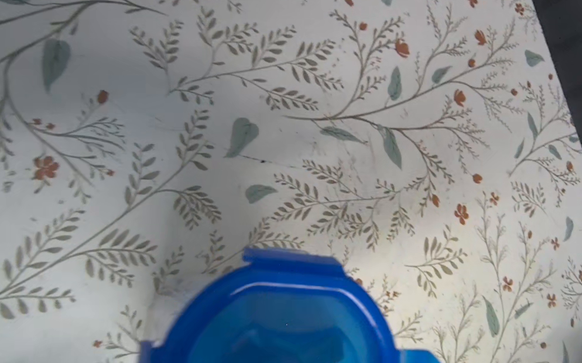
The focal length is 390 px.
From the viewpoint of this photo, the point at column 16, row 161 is 9 inches away.
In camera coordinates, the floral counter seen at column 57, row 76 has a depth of 9 inches.
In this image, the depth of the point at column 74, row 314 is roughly 9 inches.
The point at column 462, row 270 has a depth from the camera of 13 inches.
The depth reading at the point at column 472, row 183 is 14 inches.
